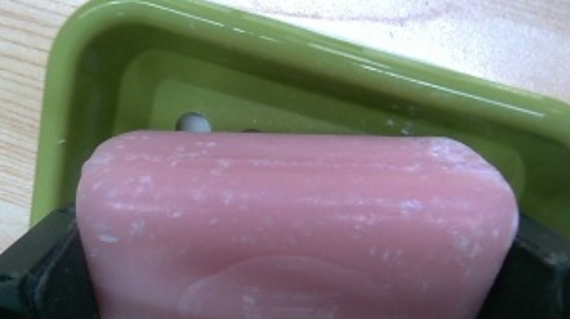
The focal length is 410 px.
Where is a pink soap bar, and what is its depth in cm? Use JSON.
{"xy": [297, 253], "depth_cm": 6.9}
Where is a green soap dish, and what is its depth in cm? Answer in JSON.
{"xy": [160, 56], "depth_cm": 10.4}
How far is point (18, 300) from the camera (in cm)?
5.8
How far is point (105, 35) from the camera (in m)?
0.085
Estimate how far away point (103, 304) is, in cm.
8.0
